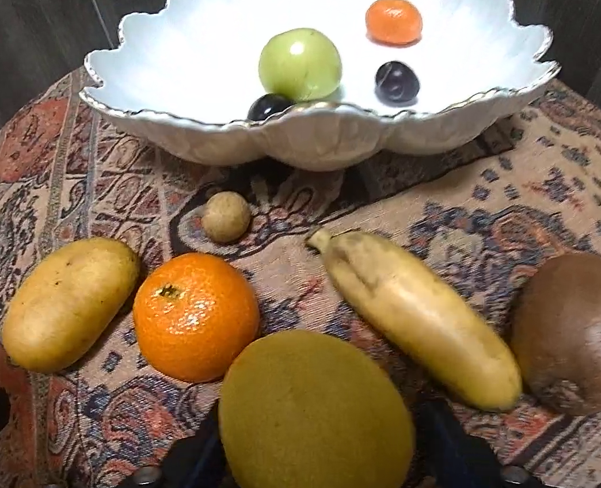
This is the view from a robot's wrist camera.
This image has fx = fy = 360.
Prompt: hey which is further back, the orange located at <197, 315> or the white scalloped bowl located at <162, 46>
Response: the white scalloped bowl

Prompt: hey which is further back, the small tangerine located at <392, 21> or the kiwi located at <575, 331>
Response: the small tangerine

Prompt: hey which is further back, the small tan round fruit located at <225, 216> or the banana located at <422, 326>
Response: the small tan round fruit

